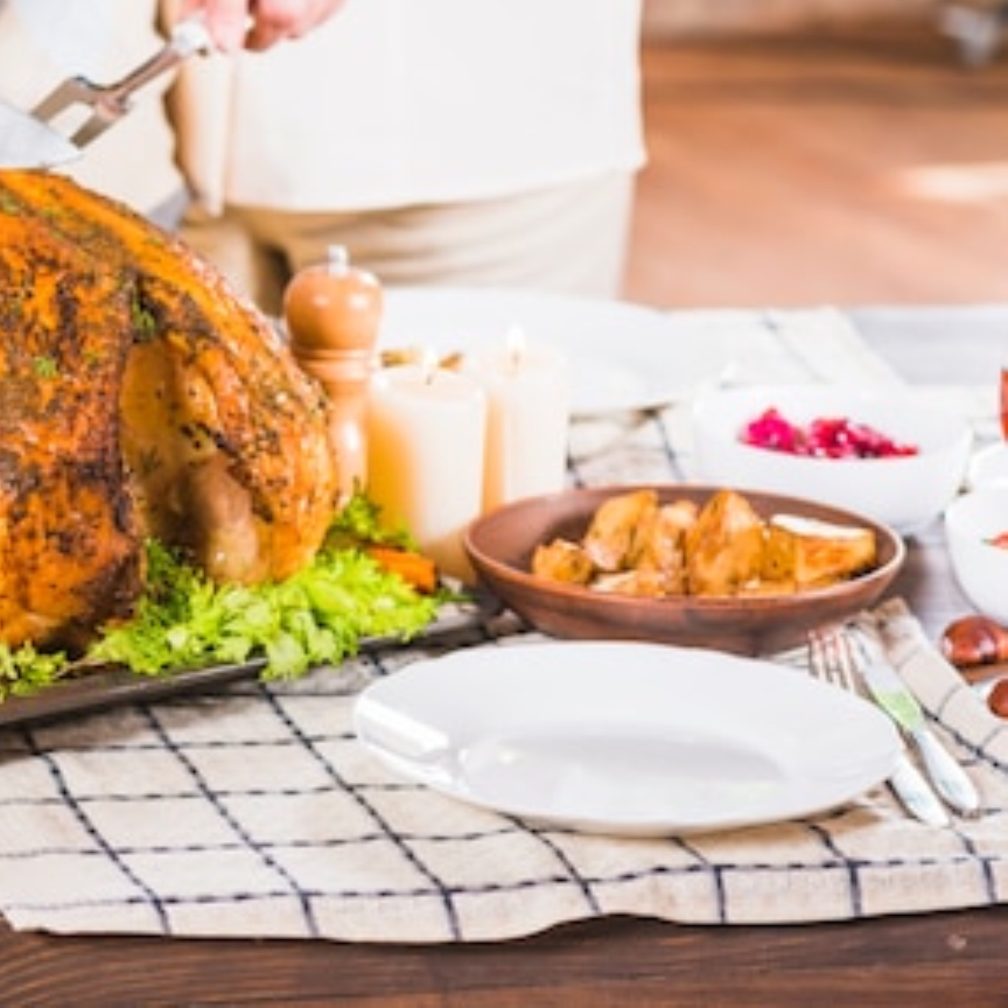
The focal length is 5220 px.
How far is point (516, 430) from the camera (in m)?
2.77
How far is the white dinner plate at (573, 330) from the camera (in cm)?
310.6
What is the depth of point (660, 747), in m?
2.46
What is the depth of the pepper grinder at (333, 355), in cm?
276.8
